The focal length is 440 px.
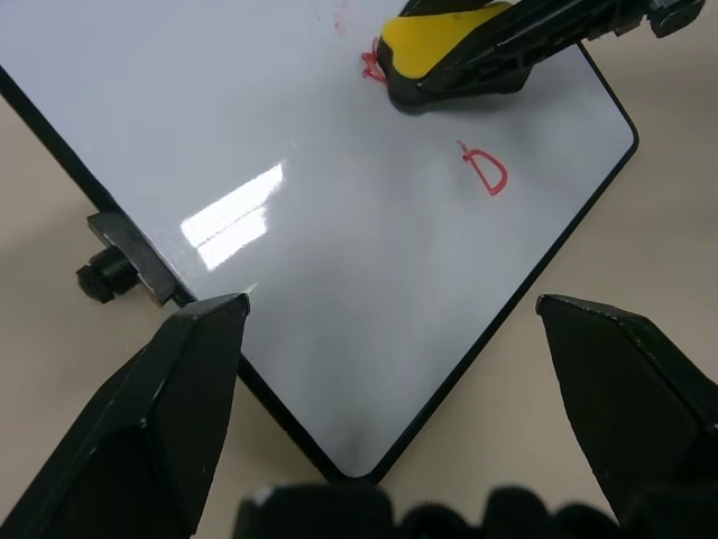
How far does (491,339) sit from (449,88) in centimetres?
10.0

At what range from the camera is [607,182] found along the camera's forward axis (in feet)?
0.73

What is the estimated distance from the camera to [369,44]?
0.564 feet

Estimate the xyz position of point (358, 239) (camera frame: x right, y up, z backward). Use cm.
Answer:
(0.0, 1.1, -15.0)

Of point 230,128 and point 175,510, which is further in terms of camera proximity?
point 230,128

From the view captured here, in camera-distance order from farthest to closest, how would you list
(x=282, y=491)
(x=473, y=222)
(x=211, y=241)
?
(x=473, y=222) > (x=211, y=241) > (x=282, y=491)

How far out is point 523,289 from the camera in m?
0.18

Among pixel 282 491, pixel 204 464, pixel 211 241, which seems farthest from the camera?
pixel 211 241

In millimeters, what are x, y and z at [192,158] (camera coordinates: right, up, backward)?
(-48, 33, -127)

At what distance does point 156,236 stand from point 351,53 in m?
0.10

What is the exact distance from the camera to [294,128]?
0.484 feet

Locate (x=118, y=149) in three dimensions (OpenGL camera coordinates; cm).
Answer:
(-6.5, 3.3, -11.7)

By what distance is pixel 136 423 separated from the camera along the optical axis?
0.06 metres

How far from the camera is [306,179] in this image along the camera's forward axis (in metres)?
0.14

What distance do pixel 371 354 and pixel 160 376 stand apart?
0.282 feet

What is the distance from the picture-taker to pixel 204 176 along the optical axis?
12.8cm

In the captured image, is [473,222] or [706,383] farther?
[473,222]

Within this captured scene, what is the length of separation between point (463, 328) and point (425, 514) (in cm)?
10.6

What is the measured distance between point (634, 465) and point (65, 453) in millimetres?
84

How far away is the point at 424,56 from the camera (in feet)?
0.54

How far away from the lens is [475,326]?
16.6cm

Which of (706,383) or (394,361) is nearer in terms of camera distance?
(706,383)

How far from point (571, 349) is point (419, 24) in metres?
0.14
